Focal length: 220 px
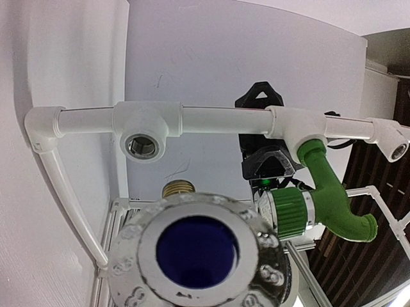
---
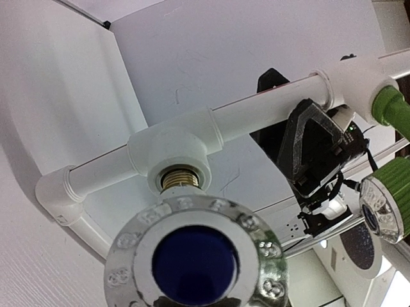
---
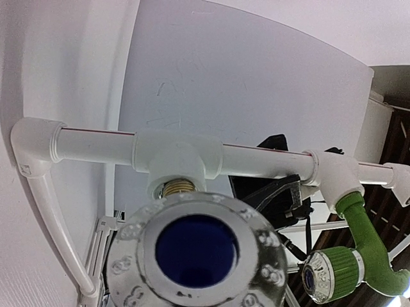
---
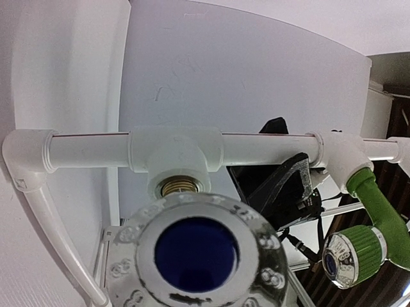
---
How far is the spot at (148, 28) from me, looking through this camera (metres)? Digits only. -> 0.561
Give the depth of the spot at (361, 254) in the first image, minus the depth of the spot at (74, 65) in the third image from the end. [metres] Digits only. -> 1.383
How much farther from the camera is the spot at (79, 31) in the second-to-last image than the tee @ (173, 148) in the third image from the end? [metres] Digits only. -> 0.089
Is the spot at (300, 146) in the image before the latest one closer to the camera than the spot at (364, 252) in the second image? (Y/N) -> Y.
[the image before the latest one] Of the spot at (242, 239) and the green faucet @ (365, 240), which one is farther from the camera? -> green faucet @ (365, 240)
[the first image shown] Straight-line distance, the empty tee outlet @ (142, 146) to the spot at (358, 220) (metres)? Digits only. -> 0.175
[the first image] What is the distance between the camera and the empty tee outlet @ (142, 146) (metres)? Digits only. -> 0.176
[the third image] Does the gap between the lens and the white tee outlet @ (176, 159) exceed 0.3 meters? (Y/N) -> N.
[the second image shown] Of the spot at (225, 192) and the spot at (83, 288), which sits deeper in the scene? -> spot at (225, 192)
